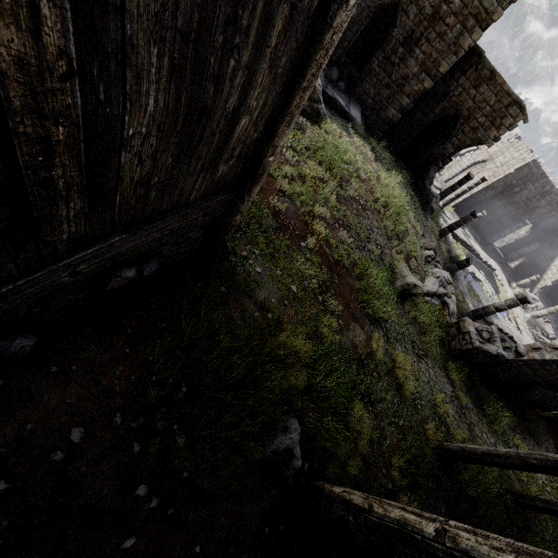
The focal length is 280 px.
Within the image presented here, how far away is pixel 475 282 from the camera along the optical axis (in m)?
21.9

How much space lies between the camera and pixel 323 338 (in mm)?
5582

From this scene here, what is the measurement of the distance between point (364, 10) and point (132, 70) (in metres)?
17.7

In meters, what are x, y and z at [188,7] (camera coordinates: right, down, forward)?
(-0.39, -1.17, 1.20)

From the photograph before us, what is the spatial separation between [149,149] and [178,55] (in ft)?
1.73

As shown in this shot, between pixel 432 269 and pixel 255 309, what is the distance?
40.2 ft

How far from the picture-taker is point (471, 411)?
36.8 feet

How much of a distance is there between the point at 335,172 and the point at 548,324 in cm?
2976

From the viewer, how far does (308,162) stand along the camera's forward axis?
8781mm

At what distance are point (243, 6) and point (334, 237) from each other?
610 centimetres

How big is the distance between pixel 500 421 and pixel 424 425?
696 cm

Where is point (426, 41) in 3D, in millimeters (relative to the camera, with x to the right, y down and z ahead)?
(7267, -11682, 13719)

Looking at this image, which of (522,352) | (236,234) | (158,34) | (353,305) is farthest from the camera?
(522,352)

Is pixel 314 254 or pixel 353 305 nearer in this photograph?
pixel 314 254

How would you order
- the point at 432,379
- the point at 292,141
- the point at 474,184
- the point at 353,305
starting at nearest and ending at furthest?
1. the point at 353,305
2. the point at 292,141
3. the point at 432,379
4. the point at 474,184

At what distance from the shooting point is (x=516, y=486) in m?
10.5

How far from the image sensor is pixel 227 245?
179 inches

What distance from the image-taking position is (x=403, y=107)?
1598 centimetres

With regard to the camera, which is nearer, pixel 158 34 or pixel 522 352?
pixel 158 34

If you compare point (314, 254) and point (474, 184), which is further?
point (474, 184)

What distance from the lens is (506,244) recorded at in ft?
101

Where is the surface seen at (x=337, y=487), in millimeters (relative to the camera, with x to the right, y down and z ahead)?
(865, 3070, 4102)

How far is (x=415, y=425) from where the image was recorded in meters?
7.59
